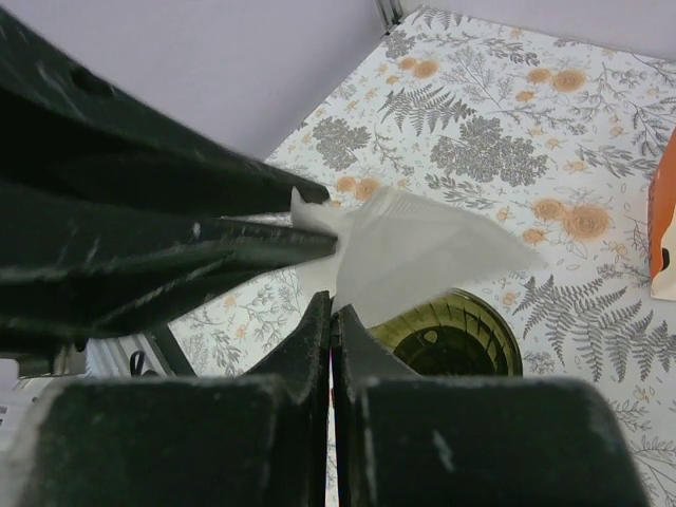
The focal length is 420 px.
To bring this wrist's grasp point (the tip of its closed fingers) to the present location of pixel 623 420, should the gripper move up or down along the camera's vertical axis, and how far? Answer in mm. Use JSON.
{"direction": "down", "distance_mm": 129}

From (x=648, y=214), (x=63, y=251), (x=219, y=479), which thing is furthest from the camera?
(x=648, y=214)

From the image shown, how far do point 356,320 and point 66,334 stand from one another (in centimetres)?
8.5

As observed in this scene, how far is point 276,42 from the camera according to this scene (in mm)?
694

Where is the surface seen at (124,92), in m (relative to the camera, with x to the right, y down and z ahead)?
(-0.056, -0.043, 0.108)

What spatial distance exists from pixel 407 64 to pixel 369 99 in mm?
87

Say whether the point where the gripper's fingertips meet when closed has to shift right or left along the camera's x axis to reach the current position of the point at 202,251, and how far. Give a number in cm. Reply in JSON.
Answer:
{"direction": "left", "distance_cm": 3.5}

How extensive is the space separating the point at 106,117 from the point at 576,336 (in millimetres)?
441

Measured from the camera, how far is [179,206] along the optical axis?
0.438 ft

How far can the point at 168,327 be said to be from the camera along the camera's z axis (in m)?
0.64

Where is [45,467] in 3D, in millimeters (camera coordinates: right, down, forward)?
(-21, 16, 30)

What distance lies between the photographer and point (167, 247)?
0.10 meters

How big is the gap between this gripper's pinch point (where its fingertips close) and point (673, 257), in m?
0.38

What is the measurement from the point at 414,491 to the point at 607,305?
1.526ft

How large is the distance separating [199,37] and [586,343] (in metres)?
0.65

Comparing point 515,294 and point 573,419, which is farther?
point 515,294

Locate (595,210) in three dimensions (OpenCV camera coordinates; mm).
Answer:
(288, -49, 456)

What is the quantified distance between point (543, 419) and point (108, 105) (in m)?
0.11

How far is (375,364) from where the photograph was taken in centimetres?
8.5

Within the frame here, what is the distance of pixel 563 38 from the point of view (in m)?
0.58

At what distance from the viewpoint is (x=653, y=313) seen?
1.281ft

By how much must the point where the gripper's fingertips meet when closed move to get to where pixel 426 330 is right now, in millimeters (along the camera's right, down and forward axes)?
(66, 36, 145)

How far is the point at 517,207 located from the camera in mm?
495

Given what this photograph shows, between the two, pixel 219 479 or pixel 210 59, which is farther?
pixel 210 59

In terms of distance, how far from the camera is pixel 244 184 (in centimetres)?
12.9

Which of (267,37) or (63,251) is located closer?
(63,251)

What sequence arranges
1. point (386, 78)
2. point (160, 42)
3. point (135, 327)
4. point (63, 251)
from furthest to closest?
1. point (386, 78)
2. point (160, 42)
3. point (135, 327)
4. point (63, 251)
